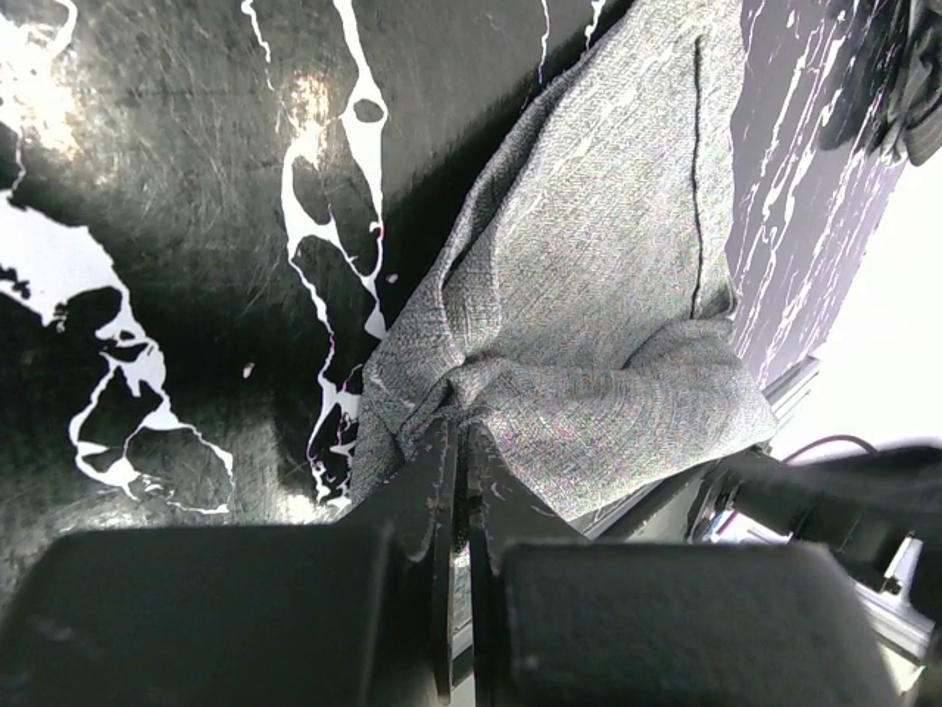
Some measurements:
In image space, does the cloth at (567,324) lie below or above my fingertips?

The cloth at (567,324) appears above the fingertips in the photo.

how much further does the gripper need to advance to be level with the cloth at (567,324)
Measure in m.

Approx. 0.057 metres.

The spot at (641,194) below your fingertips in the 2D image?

No.

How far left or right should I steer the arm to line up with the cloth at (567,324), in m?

That's 0.034 metres right.

